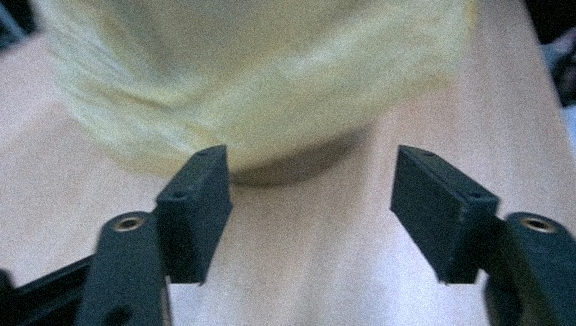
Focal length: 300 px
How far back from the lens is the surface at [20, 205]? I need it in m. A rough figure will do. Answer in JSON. {"estimate_m": 0.22}
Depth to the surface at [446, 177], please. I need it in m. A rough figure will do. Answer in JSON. {"estimate_m": 0.08}
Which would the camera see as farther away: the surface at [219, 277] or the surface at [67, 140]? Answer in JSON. {"estimate": "surface at [67, 140]"}
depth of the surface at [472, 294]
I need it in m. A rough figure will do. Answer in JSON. {"estimate_m": 0.17}
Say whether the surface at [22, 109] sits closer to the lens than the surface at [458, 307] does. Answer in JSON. {"estimate": false}
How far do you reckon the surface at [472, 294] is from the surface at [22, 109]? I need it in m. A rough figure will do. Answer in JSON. {"estimate_m": 0.41}
